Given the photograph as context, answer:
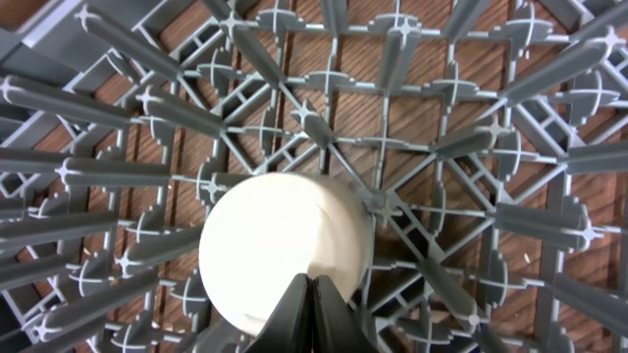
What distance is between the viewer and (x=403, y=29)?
0.402 feet

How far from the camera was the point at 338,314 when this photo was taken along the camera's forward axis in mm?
68

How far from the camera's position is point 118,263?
0.23 metres

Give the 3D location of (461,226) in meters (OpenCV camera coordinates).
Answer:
(0.095, 0.032, 0.200)

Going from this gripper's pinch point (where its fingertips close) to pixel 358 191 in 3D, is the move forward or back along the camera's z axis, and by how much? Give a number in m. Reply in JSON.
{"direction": "forward", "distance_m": 0.110}

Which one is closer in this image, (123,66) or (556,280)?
(556,280)

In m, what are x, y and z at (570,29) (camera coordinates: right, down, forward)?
(0.162, -0.091, 0.198)

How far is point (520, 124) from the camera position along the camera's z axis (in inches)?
7.60

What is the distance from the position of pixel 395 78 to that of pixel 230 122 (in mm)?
111

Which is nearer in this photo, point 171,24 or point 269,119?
point 269,119

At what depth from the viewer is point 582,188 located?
0.20 meters

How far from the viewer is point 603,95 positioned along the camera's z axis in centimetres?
17.2

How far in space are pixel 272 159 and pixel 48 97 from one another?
12.4 cm

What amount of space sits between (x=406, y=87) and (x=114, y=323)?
0.26m

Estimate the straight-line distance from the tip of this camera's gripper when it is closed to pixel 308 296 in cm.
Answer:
1.3

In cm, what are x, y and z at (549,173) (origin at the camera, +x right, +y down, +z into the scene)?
(14.2, -0.1, 18.8)

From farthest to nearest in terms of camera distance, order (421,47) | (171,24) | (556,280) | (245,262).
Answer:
1. (171,24)
2. (421,47)
3. (556,280)
4. (245,262)

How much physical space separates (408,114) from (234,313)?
0.540ft

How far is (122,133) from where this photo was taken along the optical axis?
0.23m

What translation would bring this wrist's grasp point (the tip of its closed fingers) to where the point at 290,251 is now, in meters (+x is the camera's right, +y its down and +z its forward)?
(-0.007, -0.009, 0.011)

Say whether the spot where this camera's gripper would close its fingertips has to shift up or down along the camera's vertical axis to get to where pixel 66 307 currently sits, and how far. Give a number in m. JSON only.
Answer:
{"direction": "down", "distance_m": 0.030}

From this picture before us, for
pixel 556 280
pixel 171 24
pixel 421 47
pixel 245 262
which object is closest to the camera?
pixel 245 262

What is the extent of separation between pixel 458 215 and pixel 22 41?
285 mm

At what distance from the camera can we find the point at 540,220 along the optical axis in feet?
0.45

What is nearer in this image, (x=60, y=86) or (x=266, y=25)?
(x=266, y=25)

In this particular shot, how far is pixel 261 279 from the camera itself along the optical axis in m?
0.11

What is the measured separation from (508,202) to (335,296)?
0.16m
